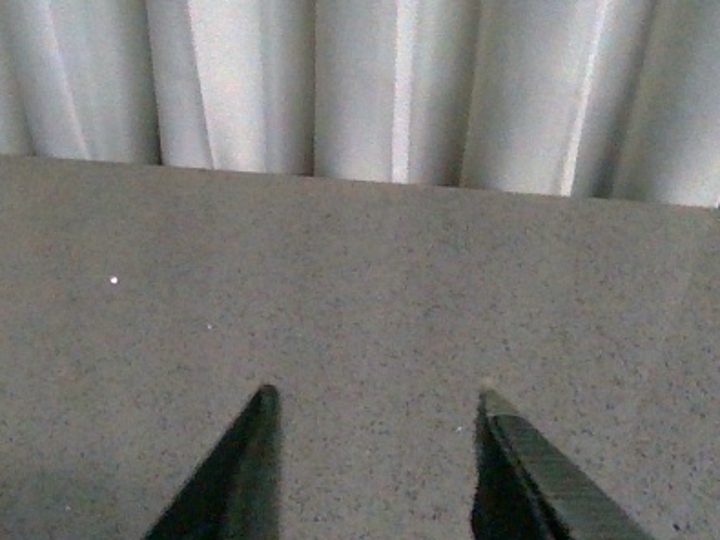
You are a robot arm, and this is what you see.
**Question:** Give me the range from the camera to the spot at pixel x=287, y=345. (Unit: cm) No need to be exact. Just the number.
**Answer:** 45

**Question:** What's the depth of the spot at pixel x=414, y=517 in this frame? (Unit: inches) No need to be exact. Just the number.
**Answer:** 14

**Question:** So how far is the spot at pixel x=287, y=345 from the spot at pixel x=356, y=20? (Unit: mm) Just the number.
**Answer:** 253

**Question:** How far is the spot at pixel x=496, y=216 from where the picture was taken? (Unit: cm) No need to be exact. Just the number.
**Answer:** 60

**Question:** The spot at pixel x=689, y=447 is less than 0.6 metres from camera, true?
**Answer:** Yes.

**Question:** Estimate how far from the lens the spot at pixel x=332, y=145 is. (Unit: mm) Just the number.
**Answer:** 615

